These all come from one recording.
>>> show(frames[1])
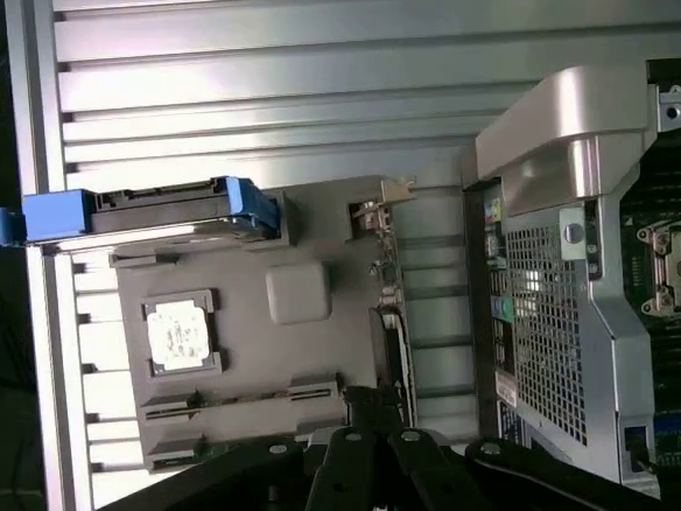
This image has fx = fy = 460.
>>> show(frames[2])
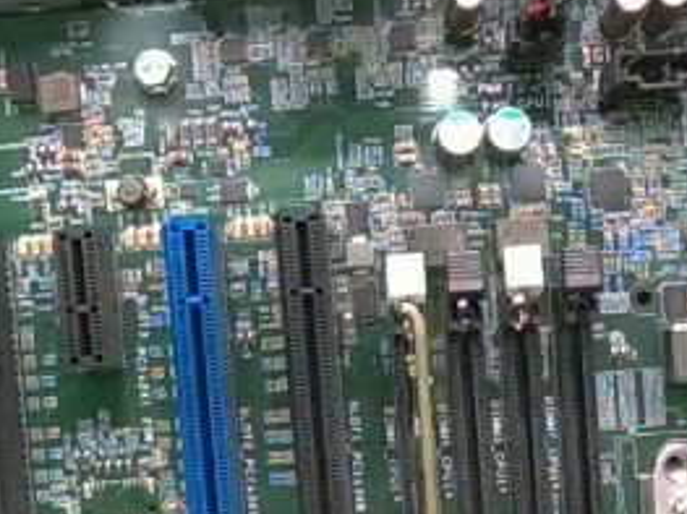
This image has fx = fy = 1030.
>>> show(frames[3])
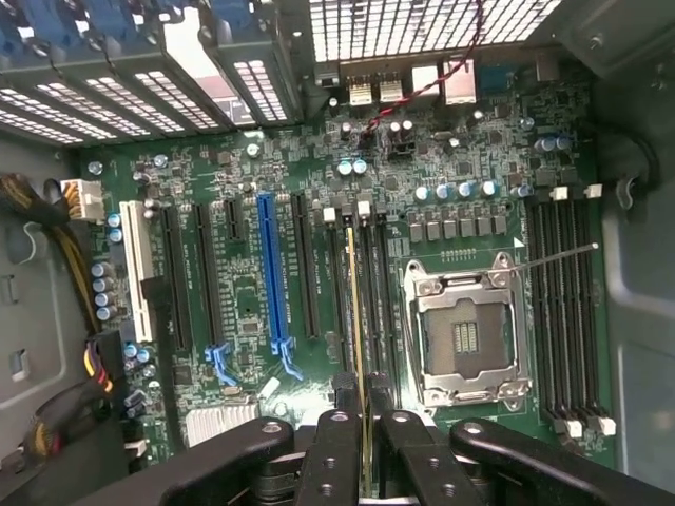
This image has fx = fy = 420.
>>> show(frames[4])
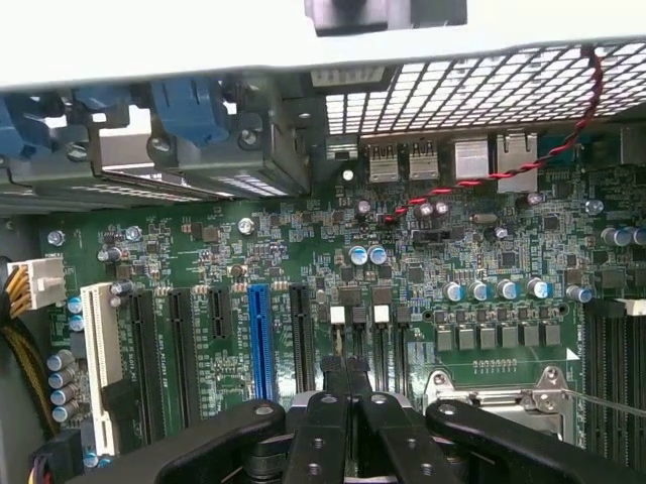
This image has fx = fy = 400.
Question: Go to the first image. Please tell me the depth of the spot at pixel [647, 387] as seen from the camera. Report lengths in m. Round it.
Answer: 0.20

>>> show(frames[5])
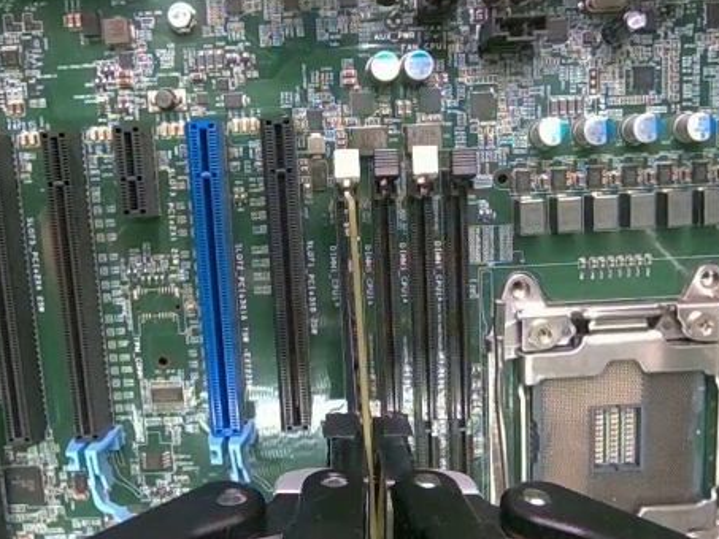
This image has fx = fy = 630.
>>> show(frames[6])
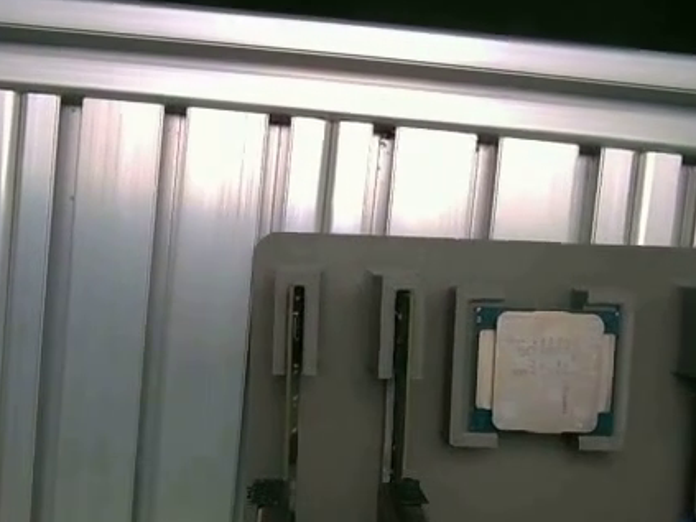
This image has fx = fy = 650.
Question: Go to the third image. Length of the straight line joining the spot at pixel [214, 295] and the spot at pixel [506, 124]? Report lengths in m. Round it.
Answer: 0.21

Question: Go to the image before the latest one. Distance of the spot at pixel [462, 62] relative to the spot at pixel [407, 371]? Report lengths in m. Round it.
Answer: 0.09

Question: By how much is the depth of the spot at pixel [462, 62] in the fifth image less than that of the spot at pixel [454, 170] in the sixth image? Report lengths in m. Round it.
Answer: 0.08

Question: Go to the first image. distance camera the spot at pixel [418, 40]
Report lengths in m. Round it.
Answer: 0.36

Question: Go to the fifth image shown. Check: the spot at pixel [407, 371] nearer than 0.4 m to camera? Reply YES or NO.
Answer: YES.

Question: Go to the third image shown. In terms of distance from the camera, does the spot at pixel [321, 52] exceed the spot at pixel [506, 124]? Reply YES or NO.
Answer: NO.

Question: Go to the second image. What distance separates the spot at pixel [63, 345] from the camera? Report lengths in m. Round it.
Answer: 0.20

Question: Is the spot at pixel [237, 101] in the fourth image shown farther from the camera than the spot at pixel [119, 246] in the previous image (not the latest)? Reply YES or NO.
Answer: NO.

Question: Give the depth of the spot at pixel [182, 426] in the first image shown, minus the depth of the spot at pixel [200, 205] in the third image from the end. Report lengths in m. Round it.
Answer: 0.15

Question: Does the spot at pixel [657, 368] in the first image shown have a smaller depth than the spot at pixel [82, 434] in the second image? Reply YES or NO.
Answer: NO.

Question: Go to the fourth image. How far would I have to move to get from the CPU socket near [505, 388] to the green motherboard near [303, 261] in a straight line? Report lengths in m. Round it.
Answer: 0.12

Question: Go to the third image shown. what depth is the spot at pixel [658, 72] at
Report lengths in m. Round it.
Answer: 0.20

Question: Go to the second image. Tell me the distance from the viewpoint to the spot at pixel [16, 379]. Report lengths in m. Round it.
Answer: 0.20

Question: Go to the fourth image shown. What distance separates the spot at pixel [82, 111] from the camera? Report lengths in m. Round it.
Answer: 0.09

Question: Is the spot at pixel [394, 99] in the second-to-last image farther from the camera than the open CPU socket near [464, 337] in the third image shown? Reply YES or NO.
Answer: NO.

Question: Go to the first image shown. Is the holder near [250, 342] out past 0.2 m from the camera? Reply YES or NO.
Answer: YES.

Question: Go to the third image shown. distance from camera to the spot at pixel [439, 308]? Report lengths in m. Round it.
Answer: 0.26

